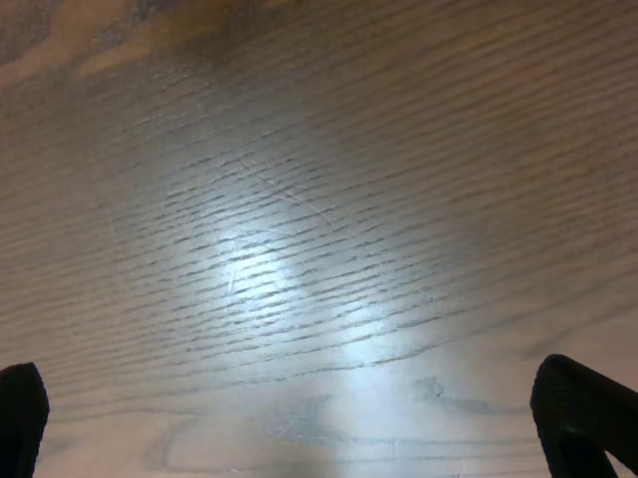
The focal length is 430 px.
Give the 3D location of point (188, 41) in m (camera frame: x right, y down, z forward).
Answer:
(-0.047, -0.071, 0.151)

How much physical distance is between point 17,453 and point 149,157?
119 millimetres

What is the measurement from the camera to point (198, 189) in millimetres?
177

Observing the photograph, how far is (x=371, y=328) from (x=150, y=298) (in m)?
0.107

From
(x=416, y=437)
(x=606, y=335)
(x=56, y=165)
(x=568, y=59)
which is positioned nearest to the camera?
(x=568, y=59)

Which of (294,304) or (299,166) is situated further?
(294,304)

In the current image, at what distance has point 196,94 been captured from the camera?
0.160 meters

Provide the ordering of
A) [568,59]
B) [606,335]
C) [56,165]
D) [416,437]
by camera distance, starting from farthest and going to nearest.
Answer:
[416,437] → [606,335] → [56,165] → [568,59]

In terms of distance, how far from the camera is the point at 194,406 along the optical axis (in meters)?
0.238

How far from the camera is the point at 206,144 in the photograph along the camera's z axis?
0.168m

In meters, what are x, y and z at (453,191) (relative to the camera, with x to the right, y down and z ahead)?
(0.054, -0.019, 0.175)

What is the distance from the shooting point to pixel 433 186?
174 millimetres

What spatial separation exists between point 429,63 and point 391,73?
0.014m

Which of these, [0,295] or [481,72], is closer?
[481,72]

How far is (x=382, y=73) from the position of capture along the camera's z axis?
0.155 metres

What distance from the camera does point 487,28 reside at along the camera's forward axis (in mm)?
147

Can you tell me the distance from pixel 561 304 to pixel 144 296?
0.193 metres

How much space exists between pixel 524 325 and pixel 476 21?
135 mm

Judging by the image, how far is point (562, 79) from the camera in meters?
0.154

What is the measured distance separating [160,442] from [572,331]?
233 millimetres

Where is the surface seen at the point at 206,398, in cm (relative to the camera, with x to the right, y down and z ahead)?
(-6.2, 8.8, 23.5)

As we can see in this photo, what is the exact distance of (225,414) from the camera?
0.240 meters

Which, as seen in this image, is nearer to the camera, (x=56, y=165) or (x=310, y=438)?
(x=56, y=165)
